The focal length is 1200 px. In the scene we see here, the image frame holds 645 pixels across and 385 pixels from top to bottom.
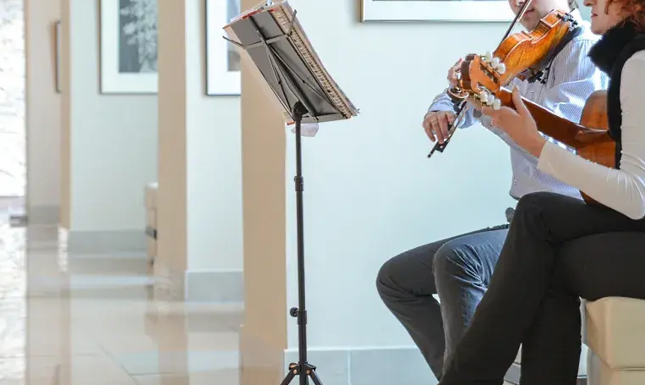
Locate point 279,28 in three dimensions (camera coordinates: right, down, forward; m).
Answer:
(-0.09, -0.34, 2.46)

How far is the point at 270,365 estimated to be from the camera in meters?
3.89

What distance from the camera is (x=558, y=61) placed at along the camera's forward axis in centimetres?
300

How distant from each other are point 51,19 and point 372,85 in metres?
8.73

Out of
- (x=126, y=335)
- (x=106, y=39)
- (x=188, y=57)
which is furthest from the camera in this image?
(x=106, y=39)

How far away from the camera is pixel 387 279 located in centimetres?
312

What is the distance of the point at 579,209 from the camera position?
8.15 ft

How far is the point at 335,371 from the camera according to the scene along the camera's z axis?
3687mm

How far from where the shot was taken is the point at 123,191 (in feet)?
28.4

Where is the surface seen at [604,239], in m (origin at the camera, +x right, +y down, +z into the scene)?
(0.57, 0.10, 2.46)

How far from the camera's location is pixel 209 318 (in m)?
5.46

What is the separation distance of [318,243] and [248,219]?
21.2 inches

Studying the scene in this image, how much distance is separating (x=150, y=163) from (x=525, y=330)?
6408 mm

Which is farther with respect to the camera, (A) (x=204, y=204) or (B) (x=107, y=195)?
(B) (x=107, y=195)

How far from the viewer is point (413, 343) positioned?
148 inches

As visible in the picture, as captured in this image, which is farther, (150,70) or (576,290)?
(150,70)

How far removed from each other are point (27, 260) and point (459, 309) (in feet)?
18.7

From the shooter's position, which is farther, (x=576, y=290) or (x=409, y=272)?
(x=409, y=272)

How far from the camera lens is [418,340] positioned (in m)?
3.13

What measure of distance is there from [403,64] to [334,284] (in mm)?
717

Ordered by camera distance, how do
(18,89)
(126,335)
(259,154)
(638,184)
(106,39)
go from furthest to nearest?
(18,89) → (106,39) → (126,335) → (259,154) → (638,184)

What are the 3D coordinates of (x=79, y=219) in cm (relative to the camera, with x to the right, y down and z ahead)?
(-176, 20, 861)

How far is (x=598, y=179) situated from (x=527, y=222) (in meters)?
0.19
